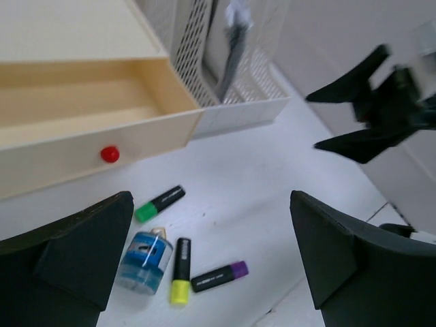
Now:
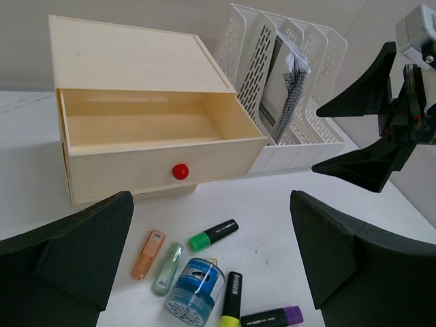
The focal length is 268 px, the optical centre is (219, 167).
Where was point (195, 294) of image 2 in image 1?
[143, 268]
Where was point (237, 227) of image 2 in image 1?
[184, 193]
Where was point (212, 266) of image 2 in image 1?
[158, 238]
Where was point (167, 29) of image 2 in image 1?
out of view
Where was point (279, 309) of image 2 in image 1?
[227, 266]
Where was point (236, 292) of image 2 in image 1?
[185, 257]
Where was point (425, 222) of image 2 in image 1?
[357, 168]
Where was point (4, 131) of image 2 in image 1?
out of view
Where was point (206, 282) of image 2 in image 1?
[153, 255]
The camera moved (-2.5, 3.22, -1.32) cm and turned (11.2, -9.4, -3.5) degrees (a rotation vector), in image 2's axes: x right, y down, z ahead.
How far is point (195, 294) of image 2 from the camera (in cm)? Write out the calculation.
In image 1: (143, 268)
Lens distortion: small
Without the rotation = (143, 268) rotated by (-11.2, 9.4, 3.5) degrees = (176, 324)
Parallax in y = 324 - 294 = 30 px
Pixels from centre = 324 - 167 = 157 px
Depth = (focal length * move down - pixels from centre * move ahead) / parallax = (268 * 3.22 - 157 * (-1.32)) / 30 = (862.96 - (-207.24)) / 30 = 1070.2 / 30 = 35.7 cm
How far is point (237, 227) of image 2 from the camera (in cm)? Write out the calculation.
In image 1: (184, 193)
Lens distortion: small
Without the rotation = (184, 193) rotated by (-11.2, 9.4, 3.5) degrees = (225, 246)
Parallax in y = 246 - 227 = 19 px
Pixels from centre = 246 - 167 = 79 px
Depth = (focal length * move down - pixels from centre * move ahead) / parallax = (268 * 3.22 - 79 * (-1.32)) / 19 = (862.96 - (-104.28)) / 19 = 967.24 / 19 = 50.9 cm
